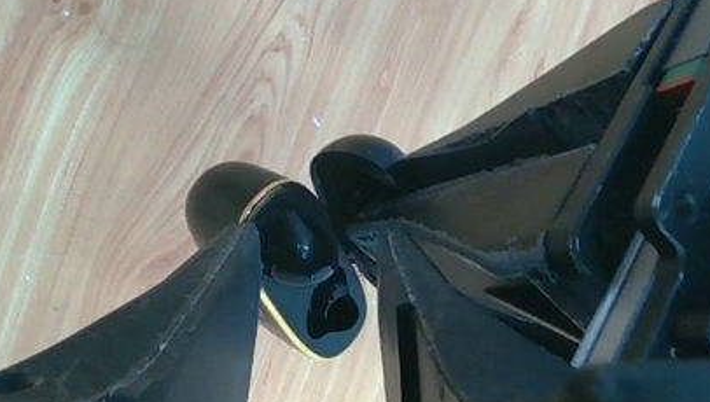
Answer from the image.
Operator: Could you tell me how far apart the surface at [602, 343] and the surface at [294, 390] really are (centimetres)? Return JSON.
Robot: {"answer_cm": 35.5}
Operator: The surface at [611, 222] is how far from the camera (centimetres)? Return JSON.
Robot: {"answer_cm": 9.6}
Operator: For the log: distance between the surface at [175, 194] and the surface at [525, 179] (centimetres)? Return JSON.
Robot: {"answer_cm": 24.1}
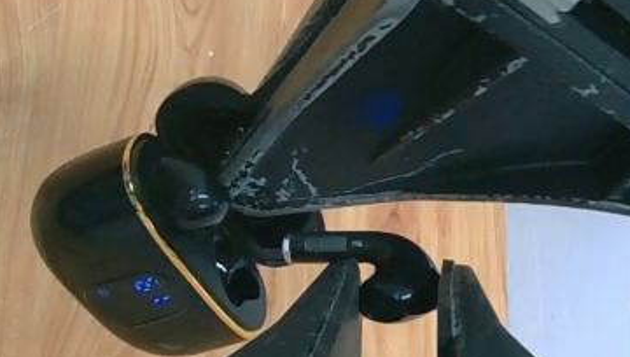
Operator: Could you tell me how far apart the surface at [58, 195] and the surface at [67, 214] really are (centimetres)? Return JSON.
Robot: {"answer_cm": 0.4}
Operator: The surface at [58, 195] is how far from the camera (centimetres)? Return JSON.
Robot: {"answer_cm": 15.3}
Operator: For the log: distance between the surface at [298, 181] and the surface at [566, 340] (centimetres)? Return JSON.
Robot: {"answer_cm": 45.0}
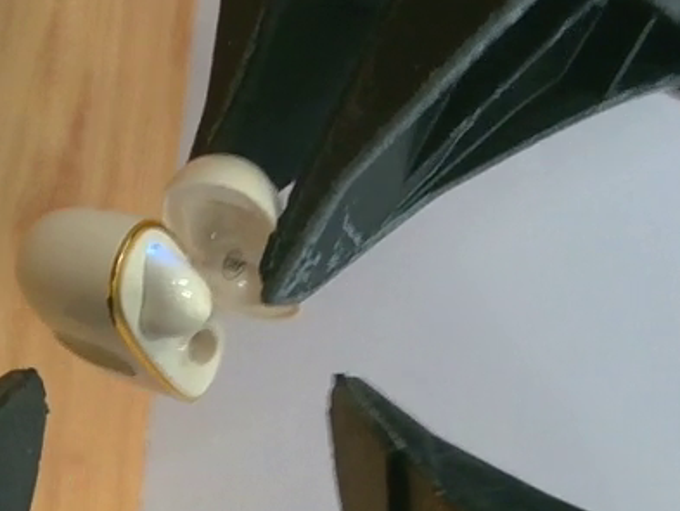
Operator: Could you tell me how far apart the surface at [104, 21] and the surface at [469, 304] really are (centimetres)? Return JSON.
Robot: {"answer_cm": 27.9}
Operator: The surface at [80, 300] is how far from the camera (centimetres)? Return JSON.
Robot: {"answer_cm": 12.9}
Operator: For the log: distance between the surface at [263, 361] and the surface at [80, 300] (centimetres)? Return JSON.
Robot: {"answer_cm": 38.2}
